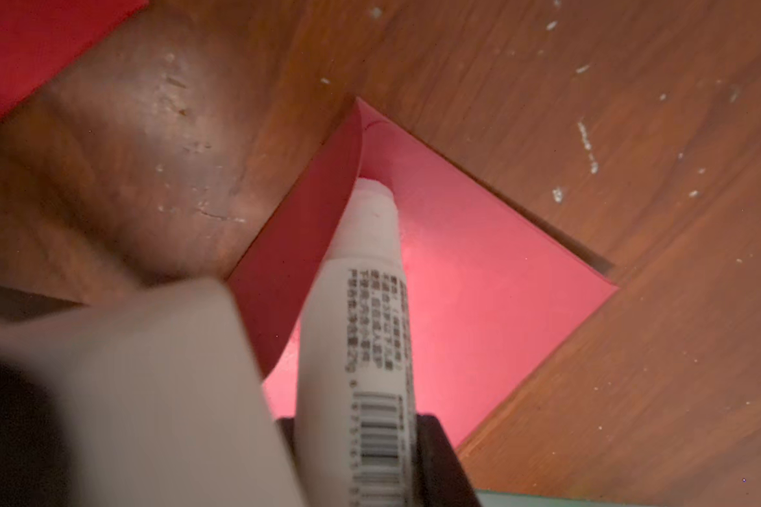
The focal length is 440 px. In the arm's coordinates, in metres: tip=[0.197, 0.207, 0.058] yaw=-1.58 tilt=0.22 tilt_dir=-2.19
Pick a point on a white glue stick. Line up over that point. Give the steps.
White glue stick: pixel (354, 433)
Where the gripper would land: (336, 279)
Error right in the image: about -0.003 m
Error up in the image: about 0.021 m, ignoring height (the point only appears below the landing spot because of the viewpoint)
Image right, in the arm's axes = (cos(yaw), sin(yaw)) = (cos(-1.58), sin(-1.58)) = (-0.009, -1.000)
Image up, in the arm's axes = (-sin(yaw), cos(yaw)) = (1.000, -0.009)
Move = error right * image right + error up * image up = -0.003 * (-0.009, -1.000) + 0.021 * (1.000, -0.009) = (0.021, 0.003) m
Target = tip + move = (0.197, 0.207) + (0.021, 0.003) = (0.218, 0.210) m
Distance to move = sqrt(0.021^2 + 0.003^2) = 0.021 m
Lined up already (within 0.02 m)? 0.021 >= 0.02, so no
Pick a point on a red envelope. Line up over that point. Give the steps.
Red envelope: pixel (501, 292)
Where the gripper would land: (336, 279)
Error right in the image: about 0.057 m
Error up in the image: about -0.014 m
Image right, in the arm's axes = (cos(yaw), sin(yaw)) = (cos(-1.58), sin(-1.58)) = (-0.009, -1.000)
Image up, in the arm's axes = (-sin(yaw), cos(yaw)) = (1.000, -0.009)
Move = error right * image right + error up * image up = 0.057 * (-0.009, -1.000) + (-0.014) * (1.000, -0.009) = (-0.015, -0.057) m
Target = tip + move = (0.197, 0.207) + (-0.015, -0.057) = (0.182, 0.150) m
Distance to move = sqrt((-0.015)^2 + (-0.057)^2) = 0.059 m
Lined up already (within 0.02 m)? 0.059 >= 0.02, so no
